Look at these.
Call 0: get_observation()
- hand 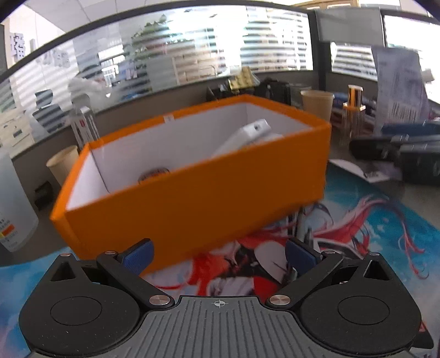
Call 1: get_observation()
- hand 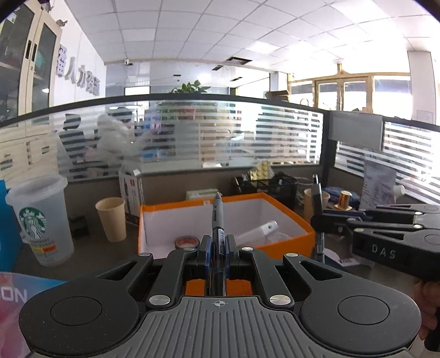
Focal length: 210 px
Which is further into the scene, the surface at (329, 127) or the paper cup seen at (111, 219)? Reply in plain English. Farther: the surface at (329, 127)
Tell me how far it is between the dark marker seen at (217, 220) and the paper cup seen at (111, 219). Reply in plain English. Around 37.5 centimeters.
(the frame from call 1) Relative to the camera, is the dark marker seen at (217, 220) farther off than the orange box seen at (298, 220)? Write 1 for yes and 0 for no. 0
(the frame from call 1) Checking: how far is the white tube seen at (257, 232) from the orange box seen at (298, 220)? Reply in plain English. I'd say 8.9 centimeters.
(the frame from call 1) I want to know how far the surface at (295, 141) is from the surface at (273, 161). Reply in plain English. It's about 11.6 centimeters.
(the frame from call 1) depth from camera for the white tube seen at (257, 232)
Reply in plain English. Roughly 35.1 centimeters.
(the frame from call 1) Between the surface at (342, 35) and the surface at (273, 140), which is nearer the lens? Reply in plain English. I'd say the surface at (273, 140).
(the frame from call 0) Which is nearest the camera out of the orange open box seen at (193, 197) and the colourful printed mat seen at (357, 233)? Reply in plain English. It's the orange open box.
